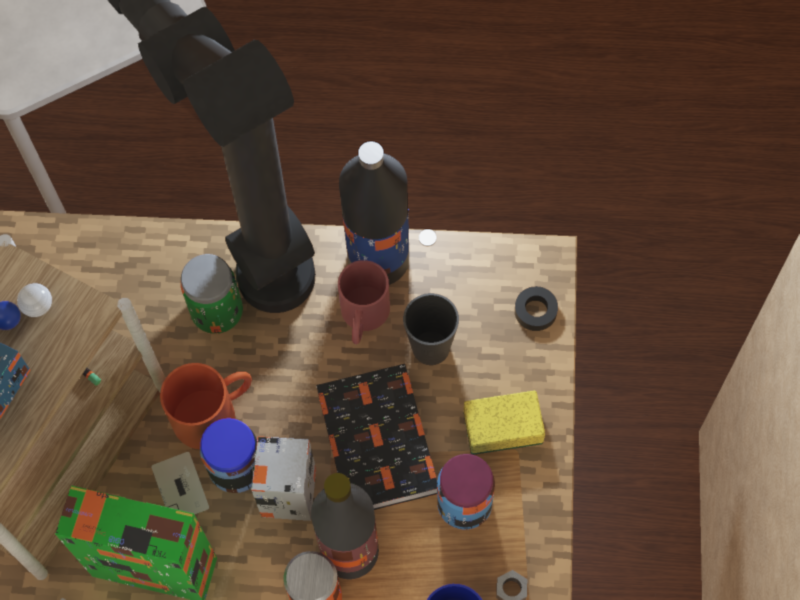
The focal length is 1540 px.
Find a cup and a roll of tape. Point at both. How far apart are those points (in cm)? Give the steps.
Cup: pixel (431, 327), depth ≈ 212.3 cm
Roll of tape: pixel (536, 296), depth ≈ 213.9 cm
Difference across the image ≈ 15.2 cm
Depth difference = 213.9 − 212.3 = 1.6 cm
Straight-line distance = √(difference across the image² + depth difference²) = √(15.2² + 1.6²) = 15.3 cm
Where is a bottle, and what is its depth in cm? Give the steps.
Location: (346, 527)
Opposite edges: (315, 533), (374, 518)
Size in the image = √((374 − 315)² + (533 − 518)²) = 61 px
Actual size ≈ 7.3 cm
Distance from the camera = focal length × actual size / size in the image = 1540 × 7.3 / 61 = 184.3 cm
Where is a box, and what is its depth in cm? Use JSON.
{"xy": [284, 478], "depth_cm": 192.3}
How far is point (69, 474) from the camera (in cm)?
205.0
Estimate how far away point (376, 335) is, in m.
2.136
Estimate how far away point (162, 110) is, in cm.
328.0
